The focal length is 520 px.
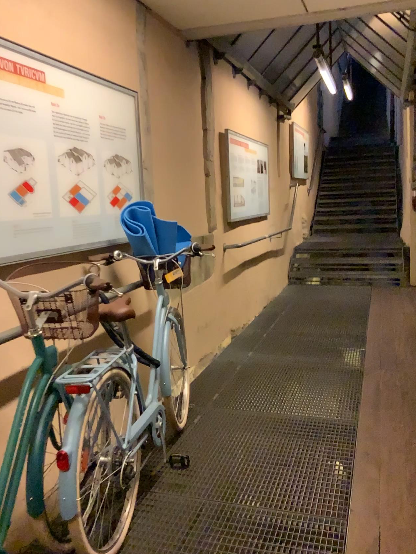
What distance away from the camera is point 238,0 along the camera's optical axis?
10.6 ft

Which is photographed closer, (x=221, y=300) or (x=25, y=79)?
(x=25, y=79)

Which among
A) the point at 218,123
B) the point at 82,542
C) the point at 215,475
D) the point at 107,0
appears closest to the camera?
the point at 82,542

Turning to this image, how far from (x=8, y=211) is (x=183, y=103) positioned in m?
2.56

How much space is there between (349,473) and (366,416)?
647 millimetres

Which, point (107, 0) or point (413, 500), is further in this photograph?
point (107, 0)

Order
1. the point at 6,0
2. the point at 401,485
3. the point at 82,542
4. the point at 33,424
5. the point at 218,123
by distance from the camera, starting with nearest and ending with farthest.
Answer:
the point at 33,424, the point at 82,542, the point at 6,0, the point at 401,485, the point at 218,123

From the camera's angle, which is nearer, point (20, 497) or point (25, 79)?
point (20, 497)

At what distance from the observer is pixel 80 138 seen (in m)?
2.61

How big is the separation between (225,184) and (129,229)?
91.1 inches

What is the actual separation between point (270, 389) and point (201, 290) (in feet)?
3.88

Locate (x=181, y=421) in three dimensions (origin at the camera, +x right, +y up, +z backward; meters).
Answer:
(-0.15, -0.83, -3.03)

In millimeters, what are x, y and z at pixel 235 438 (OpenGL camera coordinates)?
(153, -895, -2912)

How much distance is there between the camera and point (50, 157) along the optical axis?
2370mm

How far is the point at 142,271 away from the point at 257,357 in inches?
70.9

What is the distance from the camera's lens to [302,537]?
2.06 m

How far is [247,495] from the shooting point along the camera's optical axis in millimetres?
2380

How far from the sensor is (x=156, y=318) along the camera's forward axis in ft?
8.81

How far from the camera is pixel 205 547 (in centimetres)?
200

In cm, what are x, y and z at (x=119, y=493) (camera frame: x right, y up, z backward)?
(-35, -86, -211)

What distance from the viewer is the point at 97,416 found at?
2064 millimetres

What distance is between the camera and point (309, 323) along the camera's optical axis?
16.1 ft

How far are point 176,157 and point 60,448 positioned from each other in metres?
2.86
